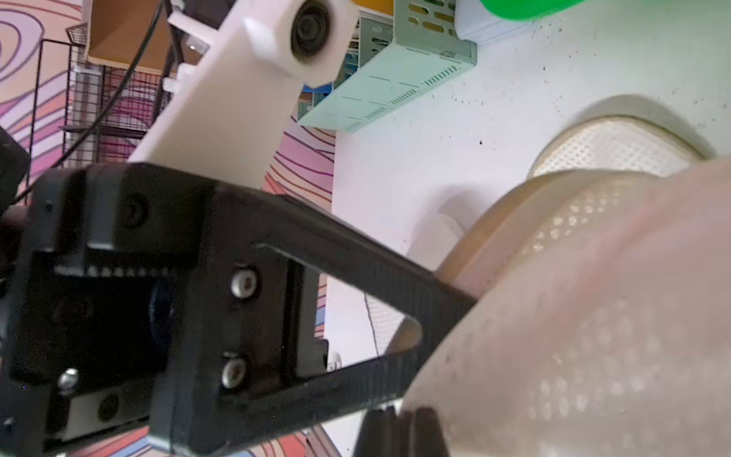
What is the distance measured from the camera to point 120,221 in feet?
0.385

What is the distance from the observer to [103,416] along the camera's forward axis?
13.1 cm

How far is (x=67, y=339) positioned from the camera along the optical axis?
4.91 inches

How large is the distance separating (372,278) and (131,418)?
2.99 inches

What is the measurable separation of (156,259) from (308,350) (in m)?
0.049

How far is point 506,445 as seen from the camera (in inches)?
3.92

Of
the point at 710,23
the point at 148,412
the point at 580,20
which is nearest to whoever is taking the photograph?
the point at 148,412

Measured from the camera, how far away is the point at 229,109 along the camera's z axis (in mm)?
143

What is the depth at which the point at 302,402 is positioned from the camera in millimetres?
123

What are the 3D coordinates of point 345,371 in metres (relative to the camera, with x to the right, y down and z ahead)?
(-0.004, 0.034, 0.122)

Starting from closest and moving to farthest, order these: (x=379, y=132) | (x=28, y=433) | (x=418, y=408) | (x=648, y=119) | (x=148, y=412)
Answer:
(x=418, y=408) → (x=28, y=433) → (x=148, y=412) → (x=648, y=119) → (x=379, y=132)

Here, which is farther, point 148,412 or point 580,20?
point 580,20

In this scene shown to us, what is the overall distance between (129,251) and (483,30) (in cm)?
33.6

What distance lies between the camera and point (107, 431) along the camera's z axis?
132 mm

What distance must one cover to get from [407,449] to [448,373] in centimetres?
2.1

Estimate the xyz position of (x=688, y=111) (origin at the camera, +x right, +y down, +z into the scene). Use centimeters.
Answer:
(18.5, -6.2, 23.1)

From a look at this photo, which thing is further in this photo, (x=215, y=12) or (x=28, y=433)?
(x=215, y=12)

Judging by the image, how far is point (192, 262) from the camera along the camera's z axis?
12.9 centimetres

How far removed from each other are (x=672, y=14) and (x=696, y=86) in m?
0.047

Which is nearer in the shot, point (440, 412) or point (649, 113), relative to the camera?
point (440, 412)

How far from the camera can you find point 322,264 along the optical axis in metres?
0.124

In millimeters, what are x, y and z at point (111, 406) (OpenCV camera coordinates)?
(-67, 43, 132)

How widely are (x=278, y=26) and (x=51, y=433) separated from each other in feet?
0.379
